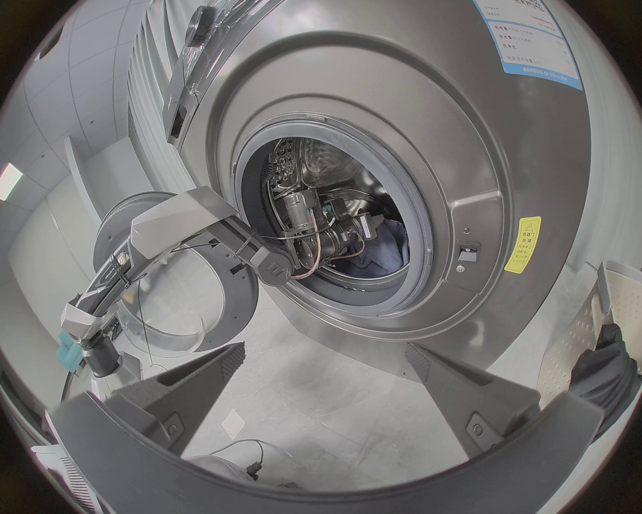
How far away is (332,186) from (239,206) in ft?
1.01

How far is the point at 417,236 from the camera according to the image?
146 millimetres

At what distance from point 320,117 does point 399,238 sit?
0.993ft

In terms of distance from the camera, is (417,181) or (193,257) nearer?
(417,181)

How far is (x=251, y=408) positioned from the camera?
18.21 inches

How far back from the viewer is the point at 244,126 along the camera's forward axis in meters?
0.17

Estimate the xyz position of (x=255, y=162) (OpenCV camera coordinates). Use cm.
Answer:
(-9.7, -13.8, 22.9)

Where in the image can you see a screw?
(476, 428)

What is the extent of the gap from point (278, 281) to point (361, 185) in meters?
0.35

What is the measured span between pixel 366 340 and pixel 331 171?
0.45m

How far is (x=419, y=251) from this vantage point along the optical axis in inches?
6.04

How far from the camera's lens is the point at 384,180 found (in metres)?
0.13

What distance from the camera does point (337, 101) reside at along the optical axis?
111 millimetres

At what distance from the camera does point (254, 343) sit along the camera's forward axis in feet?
2.31

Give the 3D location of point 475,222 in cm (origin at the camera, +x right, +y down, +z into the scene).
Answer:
(12.2, -2.7, 10.9)

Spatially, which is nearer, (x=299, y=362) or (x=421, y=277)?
(x=421, y=277)

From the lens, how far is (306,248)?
0.893 feet
